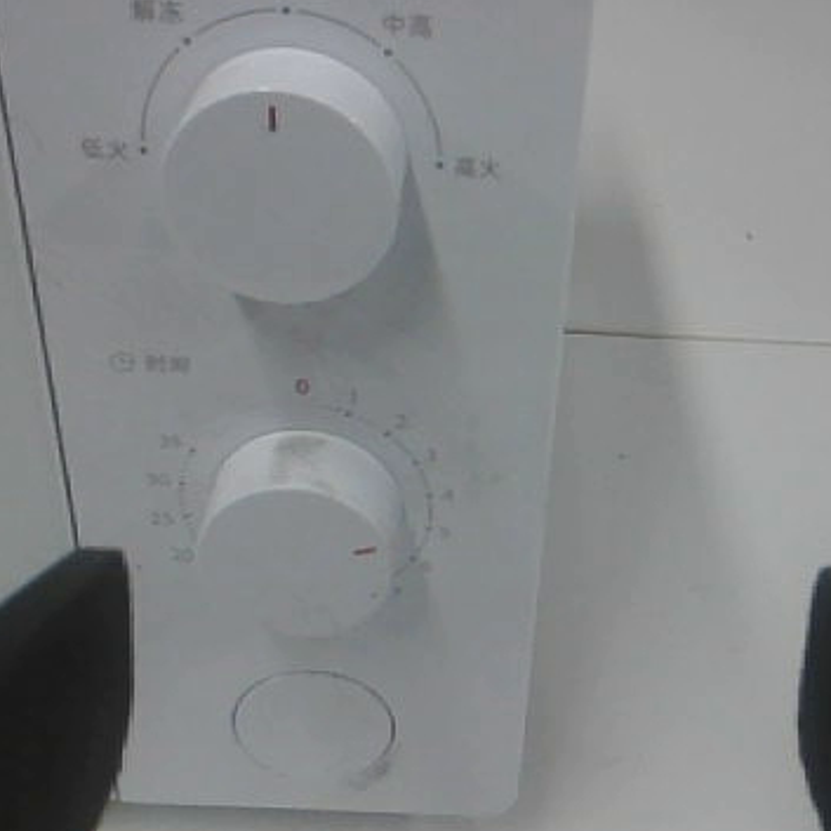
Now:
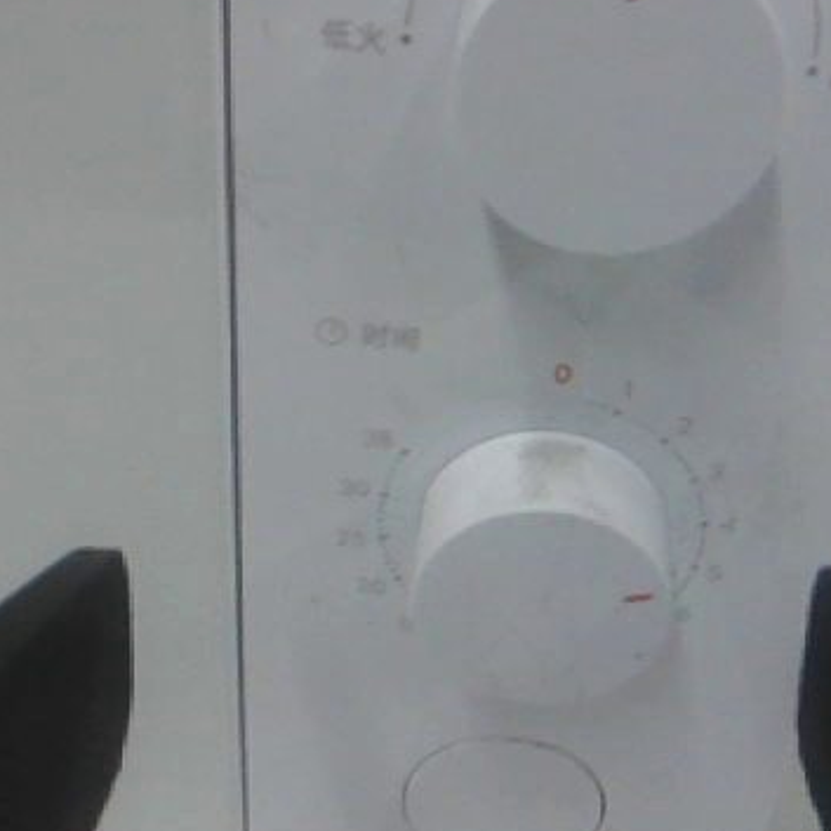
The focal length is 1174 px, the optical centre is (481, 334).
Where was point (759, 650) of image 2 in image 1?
[488, 590]
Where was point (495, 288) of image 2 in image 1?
[240, 326]
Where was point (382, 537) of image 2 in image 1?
[185, 518]
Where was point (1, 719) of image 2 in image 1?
on the gripper
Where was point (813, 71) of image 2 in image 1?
[440, 165]
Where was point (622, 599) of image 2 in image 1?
[352, 552]
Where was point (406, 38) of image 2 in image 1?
[143, 150]
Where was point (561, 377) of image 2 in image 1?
[301, 389]
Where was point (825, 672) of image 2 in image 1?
on the gripper
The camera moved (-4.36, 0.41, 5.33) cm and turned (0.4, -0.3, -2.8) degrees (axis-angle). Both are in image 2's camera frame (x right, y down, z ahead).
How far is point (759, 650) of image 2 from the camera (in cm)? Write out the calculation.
In image 1: (488, 590)
Lens distortion: small
Corrected for the turn = (488, 590) rotated by (-0.4, 0.3, 2.8) degrees = (481, 599)
Shift in x = 481 - 759 = -278 px
Pixels from centre = 481 - 481 = 0 px
Depth = (focal length * move right - pixels from centre * move ahead) / shift = (1174 * (-4.36) - 0 * 5.33) / (-278) = (-5118.64 - 0) / (-278) = -5118.64 / (-278) = 18.4 cm
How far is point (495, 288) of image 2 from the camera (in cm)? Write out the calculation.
In image 1: (240, 326)
Lens distortion: small
Corrected for the turn = (240, 326) rotated by (-0.4, 0.3, 2.8) degrees = (247, 323)
Shift in x = 247 - 495 = -248 px
Pixels from centre = 247 - 481 = -234 px
Depth = (focal length * move right - pixels from centre * move ahead) / shift = (1174 * (-4.36) - (-234) * 5.33) / (-248) = (-5118.64 - (-1247.22)) / (-248) = -3871.42 / (-248) = 15.6 cm
